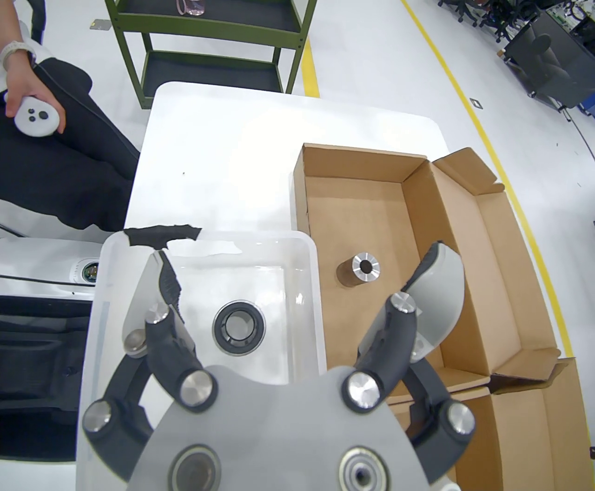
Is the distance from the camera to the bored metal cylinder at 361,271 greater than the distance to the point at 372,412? yes
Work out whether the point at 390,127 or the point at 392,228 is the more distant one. The point at 390,127 sits farther back.
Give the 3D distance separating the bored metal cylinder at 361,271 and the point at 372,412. ~23.0 cm
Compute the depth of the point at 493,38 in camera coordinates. I'd say 251.2 cm.
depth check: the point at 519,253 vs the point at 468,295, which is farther My answer is the point at 519,253.
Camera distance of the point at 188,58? It's 103.5 cm away.
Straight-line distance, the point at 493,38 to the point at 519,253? 396.3 cm or so.
